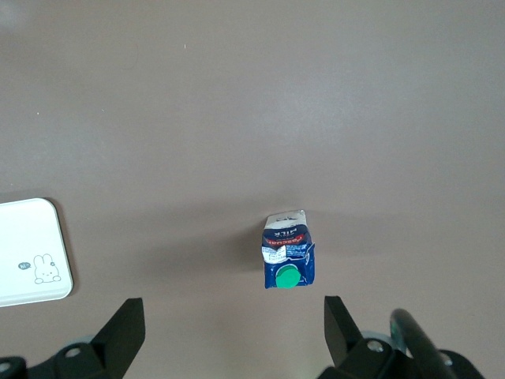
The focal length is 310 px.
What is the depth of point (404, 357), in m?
0.10
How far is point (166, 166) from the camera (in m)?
0.60
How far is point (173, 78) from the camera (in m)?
0.58
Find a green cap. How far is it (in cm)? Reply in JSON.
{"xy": [288, 276], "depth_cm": 40.9}
